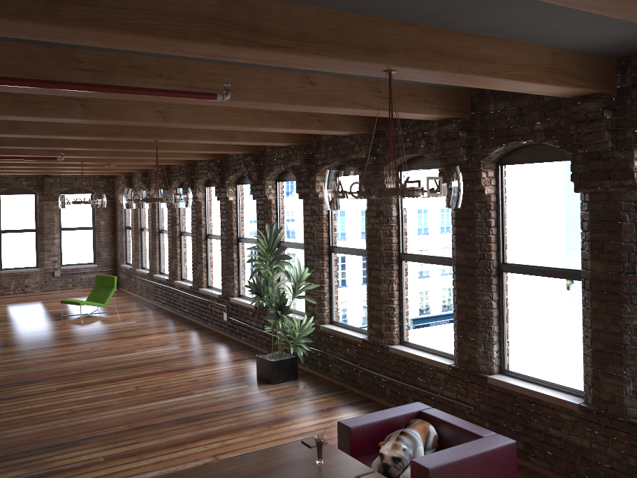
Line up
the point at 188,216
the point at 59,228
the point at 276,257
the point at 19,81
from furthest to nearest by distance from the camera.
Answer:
the point at 59,228 → the point at 188,216 → the point at 276,257 → the point at 19,81

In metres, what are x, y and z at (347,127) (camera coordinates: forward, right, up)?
(6.86, 0.32, 1.25)

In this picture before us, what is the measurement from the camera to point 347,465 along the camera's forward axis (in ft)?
14.3

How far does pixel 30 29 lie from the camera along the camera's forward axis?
2.56 metres

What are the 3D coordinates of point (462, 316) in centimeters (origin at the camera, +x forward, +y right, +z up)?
(616, 141, -76)

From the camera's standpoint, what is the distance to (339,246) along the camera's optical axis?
8.28m

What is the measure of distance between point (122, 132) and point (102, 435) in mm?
3271

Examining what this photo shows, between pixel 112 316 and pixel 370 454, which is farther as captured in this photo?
pixel 112 316

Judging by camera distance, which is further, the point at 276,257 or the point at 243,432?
the point at 276,257

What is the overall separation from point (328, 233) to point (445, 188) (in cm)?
511

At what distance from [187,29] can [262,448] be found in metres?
4.41

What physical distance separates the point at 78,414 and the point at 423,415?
408 centimetres

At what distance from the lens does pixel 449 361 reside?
21.2ft

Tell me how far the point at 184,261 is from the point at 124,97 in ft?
30.3

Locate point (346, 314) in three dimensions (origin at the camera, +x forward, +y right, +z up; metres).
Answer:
(8.17, 0.37, -0.98)

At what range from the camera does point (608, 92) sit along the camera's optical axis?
456 centimetres

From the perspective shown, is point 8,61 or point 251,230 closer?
point 8,61

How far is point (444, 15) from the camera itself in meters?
3.39

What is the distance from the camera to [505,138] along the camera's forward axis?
18.1 feet

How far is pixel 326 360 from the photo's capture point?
832 centimetres

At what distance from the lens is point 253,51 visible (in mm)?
3037

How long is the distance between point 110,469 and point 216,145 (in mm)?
4937

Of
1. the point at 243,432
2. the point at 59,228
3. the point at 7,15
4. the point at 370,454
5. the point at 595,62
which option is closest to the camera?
the point at 7,15
